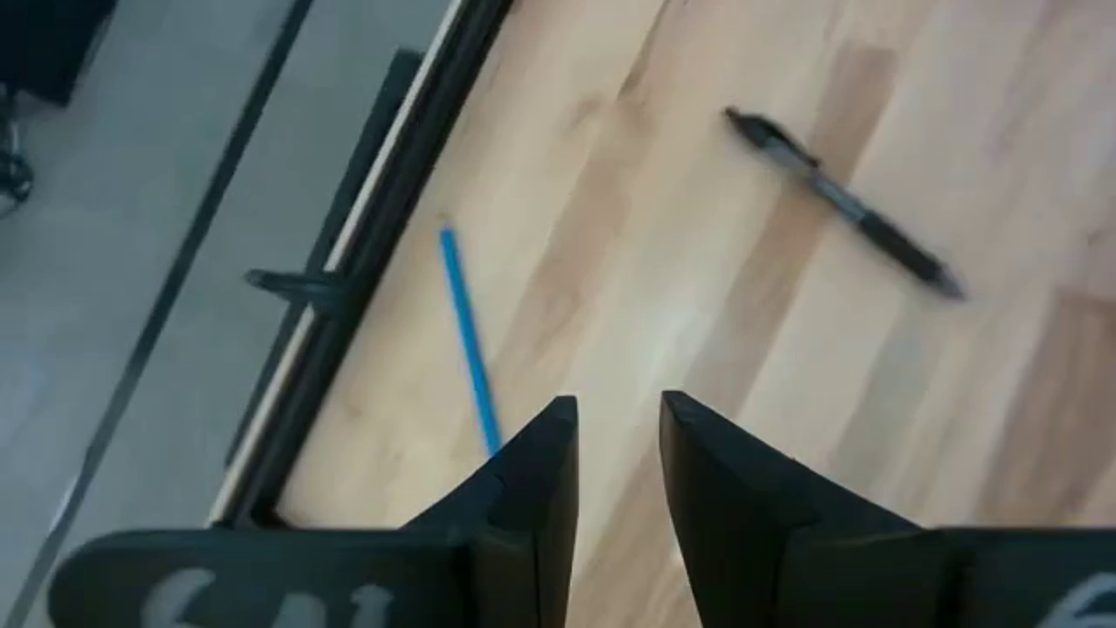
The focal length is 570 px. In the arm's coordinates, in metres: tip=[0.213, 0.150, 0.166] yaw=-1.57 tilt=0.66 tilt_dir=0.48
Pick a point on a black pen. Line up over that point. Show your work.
Black pen: at (761, 131)
Spot straight below the gripper: (711, 437)
Error right in the picture ≈ 0.035 m
Error up in the picture ≈ 0.150 m
Picture right, in the arm's axes = (cos(yaw), sin(yaw)) = (cos(-1.57), sin(-1.57)) = (0.001, -1.000)
Picture up, in the arm's axes = (-sin(yaw), cos(yaw)) = (1.000, 0.001)
Move = error right · picture right + error up · picture up = 0.035 · (0.001, -1.000) + 0.150 · (1.000, 0.001) = (0.150, -0.035) m
Target = tip + move = (0.213, 0.150) + (0.150, -0.035) = (0.363, 0.115) m
Distance to move = √(0.150² + (-0.035)²) = 0.154 m
Lined up before moving (within 0.02 m)? 0.154 ≥ 0.02, so no
